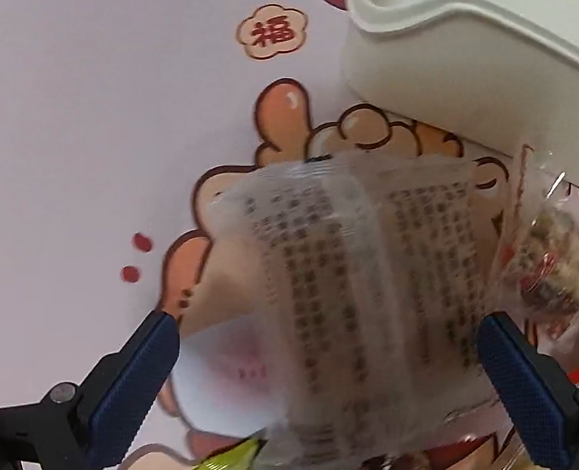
The point at [218, 99] or the point at [169, 438], farther from camera? the point at [218, 99]
Between the point at [215, 420] and the point at [406, 154], which is at greater depth? the point at [406, 154]
How far does the point at [426, 315] lie from the point of view of this shot? Answer in cm. 10.4cm
Let me know the depth of the point at [298, 391]. Answer in cm. 10.3cm
